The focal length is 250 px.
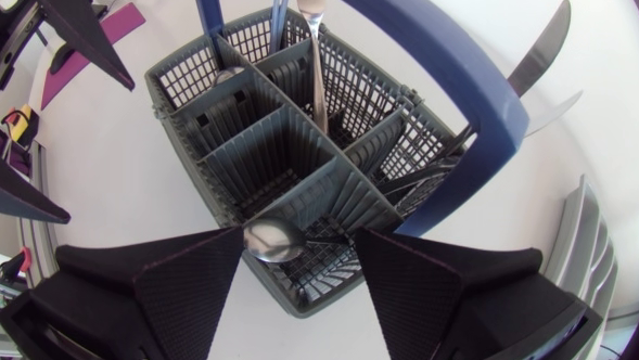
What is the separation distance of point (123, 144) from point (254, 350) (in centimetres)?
30.4

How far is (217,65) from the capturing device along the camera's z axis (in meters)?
0.200

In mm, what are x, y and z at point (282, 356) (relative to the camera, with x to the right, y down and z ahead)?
(-32, 169, 189)

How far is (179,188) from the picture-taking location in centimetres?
24.3

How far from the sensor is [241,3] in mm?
392

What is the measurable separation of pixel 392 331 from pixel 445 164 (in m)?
0.112

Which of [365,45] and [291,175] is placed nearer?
[291,175]

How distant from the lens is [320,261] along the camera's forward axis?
21.7 cm

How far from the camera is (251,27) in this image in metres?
0.198

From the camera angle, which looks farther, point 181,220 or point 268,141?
point 181,220

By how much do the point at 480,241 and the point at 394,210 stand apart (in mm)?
202

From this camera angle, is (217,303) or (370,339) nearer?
(217,303)

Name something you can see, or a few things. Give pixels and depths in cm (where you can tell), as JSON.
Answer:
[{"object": "steel fork", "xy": [315, 60], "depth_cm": 19.7}, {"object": "grey plastic mesh basket", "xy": [188, 65]}]

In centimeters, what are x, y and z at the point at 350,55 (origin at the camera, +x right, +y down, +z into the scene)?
(2.6, -9.8, 17.7)

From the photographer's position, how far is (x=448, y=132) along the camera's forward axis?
15.1 centimetres

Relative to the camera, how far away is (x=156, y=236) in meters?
0.220

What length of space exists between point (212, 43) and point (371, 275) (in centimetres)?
21.6

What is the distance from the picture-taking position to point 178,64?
6.83 inches
